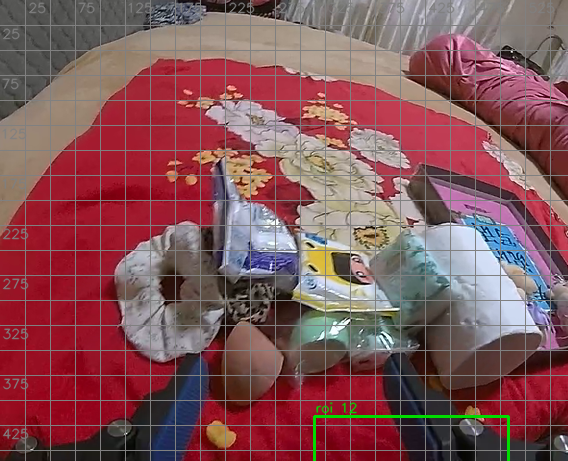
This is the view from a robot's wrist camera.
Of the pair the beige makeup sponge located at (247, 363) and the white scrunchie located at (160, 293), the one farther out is the white scrunchie.
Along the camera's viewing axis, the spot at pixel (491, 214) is 18.2 inches out.
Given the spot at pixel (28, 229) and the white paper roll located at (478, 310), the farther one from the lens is the spot at pixel (28, 229).
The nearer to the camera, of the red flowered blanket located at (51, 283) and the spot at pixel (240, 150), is the red flowered blanket located at (51, 283).
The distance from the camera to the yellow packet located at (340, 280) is 9.8 inches.
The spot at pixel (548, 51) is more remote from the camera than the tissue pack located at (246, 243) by 85.0 inches.
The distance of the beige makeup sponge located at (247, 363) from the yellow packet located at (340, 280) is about 3.8 inches.
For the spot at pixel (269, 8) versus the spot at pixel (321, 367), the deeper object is the spot at pixel (269, 8).
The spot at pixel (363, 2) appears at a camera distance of 91.1 inches.
